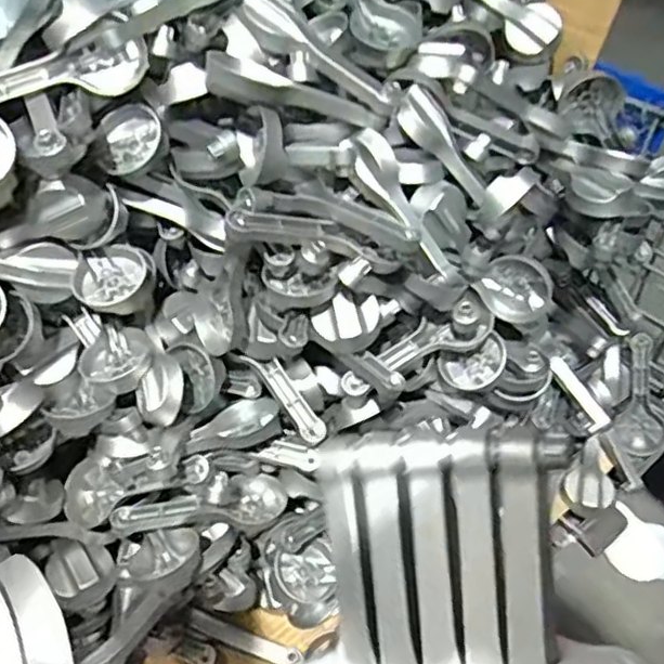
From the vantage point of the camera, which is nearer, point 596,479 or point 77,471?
point 77,471

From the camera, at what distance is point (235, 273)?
50.1 centimetres

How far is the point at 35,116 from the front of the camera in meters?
0.476

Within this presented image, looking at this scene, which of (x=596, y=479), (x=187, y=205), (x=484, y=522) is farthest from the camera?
(x=596, y=479)

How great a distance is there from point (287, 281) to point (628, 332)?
16.35 inches

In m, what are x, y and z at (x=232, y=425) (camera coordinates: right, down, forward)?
(-0.084, 0.078, 0.564)

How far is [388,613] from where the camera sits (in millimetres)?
232

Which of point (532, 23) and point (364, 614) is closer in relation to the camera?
point (364, 614)

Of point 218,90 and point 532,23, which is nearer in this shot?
point 218,90

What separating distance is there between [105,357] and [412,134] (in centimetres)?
30.3

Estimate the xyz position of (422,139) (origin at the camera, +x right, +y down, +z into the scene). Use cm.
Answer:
(7.1, -15.0, 51.9)

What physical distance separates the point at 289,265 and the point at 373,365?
0.100 m

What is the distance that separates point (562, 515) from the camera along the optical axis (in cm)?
74.0

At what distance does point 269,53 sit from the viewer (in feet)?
1.689

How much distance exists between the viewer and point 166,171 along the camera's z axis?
0.532 m

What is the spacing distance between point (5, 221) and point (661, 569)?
0.825 m

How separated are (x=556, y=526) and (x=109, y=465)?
0.485m

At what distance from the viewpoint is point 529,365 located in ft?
1.855

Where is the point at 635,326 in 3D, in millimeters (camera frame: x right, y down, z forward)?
(324, -6, 715)

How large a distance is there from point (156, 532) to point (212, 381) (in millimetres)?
140

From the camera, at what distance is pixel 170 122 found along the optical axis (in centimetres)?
52.2

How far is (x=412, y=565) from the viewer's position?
0.762 feet

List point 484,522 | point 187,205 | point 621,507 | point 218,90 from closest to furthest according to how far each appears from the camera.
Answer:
1. point 484,522
2. point 218,90
3. point 187,205
4. point 621,507
